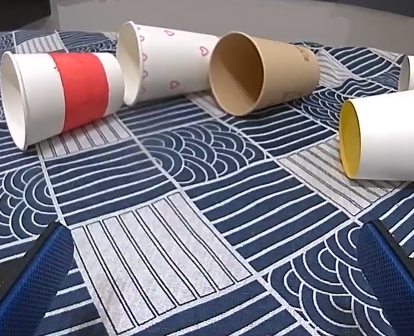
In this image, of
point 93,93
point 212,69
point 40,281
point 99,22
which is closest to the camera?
point 40,281

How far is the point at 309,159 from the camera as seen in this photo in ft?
0.827

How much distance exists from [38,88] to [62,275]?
16.0cm

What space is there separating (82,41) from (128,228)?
1.325ft

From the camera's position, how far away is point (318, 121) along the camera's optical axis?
0.989 ft

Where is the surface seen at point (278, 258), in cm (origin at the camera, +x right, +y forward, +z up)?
(3.6, 17.7, -4.7)

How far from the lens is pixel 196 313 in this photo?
14.9 centimetres

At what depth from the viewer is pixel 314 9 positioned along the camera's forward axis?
892mm

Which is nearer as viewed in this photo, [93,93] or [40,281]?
[40,281]

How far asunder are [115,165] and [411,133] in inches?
7.77

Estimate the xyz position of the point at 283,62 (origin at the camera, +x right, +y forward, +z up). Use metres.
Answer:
(0.063, 0.275, 0.085)

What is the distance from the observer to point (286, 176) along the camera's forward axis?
234 mm

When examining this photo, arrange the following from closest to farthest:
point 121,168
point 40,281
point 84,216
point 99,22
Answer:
point 40,281, point 84,216, point 121,168, point 99,22

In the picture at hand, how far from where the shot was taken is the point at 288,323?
14.5cm

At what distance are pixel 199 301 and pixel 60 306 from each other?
65 millimetres

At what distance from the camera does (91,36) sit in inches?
20.09

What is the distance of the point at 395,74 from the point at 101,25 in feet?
3.056

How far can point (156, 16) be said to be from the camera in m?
0.990

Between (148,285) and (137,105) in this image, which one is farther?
(137,105)

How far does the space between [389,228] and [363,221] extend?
17 millimetres

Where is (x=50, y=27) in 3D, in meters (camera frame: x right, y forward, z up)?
(-0.553, 1.080, 0.476)

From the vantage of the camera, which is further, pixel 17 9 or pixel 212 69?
pixel 17 9

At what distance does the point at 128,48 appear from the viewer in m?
0.313
